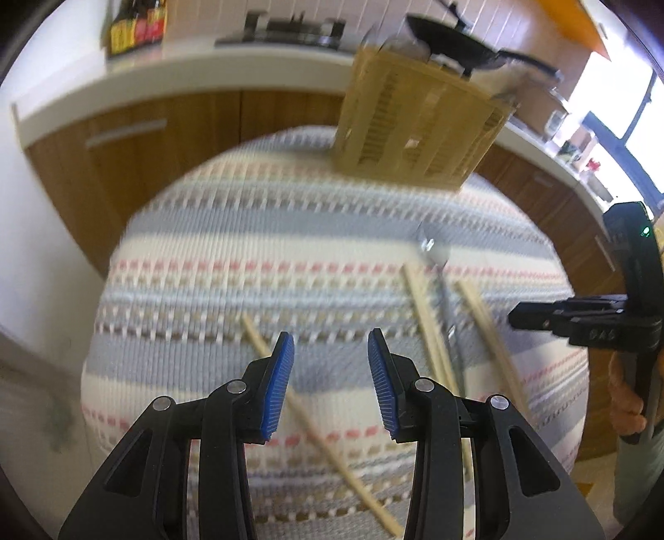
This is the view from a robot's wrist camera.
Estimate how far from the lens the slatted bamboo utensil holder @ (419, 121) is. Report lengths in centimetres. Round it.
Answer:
21 centimetres
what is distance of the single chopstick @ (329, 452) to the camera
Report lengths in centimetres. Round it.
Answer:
13 centimetres
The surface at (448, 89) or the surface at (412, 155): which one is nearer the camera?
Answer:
the surface at (448, 89)
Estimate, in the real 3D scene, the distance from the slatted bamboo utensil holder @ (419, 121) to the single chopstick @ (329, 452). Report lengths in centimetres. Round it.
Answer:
29 centimetres
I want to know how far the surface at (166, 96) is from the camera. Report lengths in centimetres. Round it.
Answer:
21 centimetres
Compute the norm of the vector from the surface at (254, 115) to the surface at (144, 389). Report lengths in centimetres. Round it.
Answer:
34 centimetres
